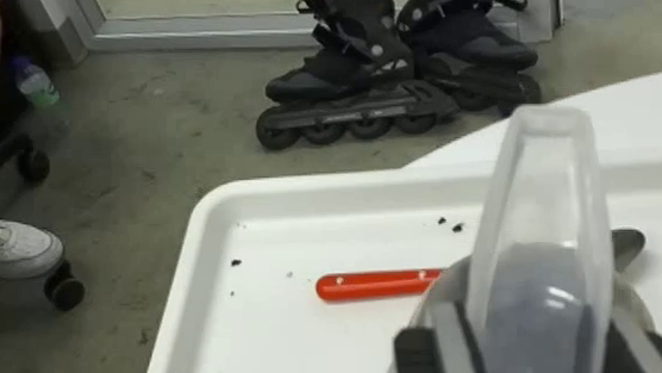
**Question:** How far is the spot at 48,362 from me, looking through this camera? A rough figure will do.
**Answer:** ~1.6 meters.

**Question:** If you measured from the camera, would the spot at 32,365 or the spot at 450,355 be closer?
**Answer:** The spot at 450,355.

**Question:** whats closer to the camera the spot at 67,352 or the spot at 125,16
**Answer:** The spot at 67,352.

